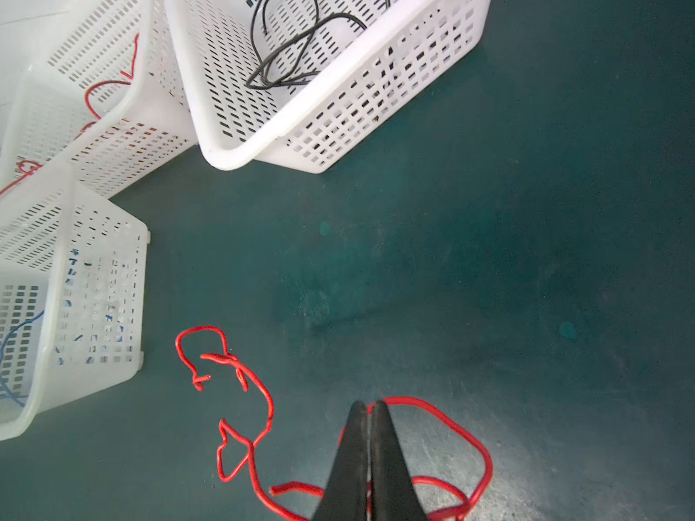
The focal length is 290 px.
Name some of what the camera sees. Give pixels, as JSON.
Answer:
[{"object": "blue cable", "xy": [3, 344]}]

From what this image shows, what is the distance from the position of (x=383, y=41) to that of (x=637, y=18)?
19.1cm

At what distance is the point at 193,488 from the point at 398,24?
40.8cm

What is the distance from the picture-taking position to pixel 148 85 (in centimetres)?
31.8

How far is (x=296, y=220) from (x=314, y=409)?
168 mm

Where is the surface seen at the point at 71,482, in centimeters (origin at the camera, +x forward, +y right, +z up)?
(41.1, -34.8, -26.3)

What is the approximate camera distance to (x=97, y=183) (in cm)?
44.4

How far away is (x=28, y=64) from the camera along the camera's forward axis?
509 millimetres

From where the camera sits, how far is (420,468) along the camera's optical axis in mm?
208

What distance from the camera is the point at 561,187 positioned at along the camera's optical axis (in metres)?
0.19

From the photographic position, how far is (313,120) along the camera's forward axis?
0.21 metres

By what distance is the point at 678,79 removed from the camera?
0.17 m

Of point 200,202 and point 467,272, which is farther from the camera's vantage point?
point 200,202

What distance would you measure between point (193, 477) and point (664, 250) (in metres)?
0.43

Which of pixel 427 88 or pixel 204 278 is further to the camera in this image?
pixel 204 278

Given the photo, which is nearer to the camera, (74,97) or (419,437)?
(419,437)

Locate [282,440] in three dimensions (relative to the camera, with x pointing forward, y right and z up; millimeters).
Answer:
(268, -55, -148)

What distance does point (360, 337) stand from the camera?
24.8 centimetres
